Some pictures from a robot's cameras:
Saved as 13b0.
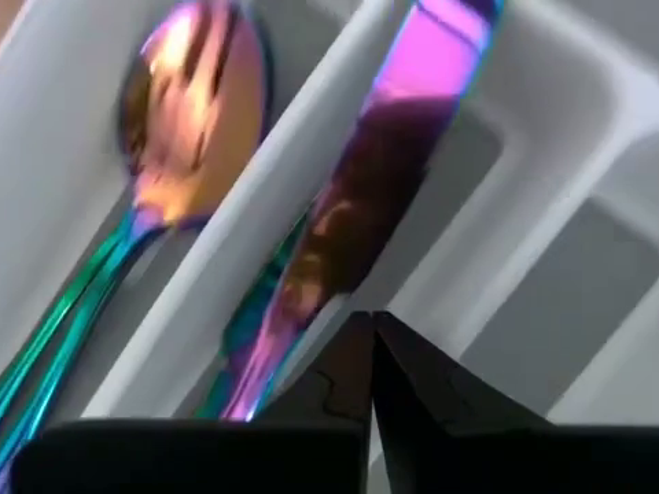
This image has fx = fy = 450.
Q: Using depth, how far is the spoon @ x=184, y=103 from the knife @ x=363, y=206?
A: 0.058 meters
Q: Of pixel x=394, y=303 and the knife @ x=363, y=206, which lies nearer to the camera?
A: the knife @ x=363, y=206
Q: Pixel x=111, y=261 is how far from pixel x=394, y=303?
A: 0.092 meters
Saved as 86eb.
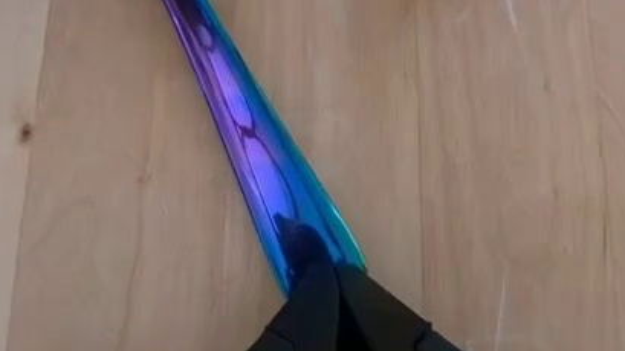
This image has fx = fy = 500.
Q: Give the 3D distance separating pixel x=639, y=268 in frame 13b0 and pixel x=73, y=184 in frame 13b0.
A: 0.171 meters
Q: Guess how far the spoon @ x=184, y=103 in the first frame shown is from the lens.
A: 0.125 meters
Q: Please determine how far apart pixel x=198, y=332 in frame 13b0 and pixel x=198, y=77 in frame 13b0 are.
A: 0.075 meters
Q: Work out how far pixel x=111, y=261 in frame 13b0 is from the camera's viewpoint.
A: 0.144 meters
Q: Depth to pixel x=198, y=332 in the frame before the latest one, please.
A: 0.136 meters
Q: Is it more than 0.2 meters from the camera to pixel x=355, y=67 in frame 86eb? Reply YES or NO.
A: NO
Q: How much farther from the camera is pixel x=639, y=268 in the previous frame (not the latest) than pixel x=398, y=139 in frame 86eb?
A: 0.030 meters
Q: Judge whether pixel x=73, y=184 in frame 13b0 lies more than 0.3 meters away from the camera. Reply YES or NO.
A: NO
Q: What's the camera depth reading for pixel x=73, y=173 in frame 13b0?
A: 0.131 meters
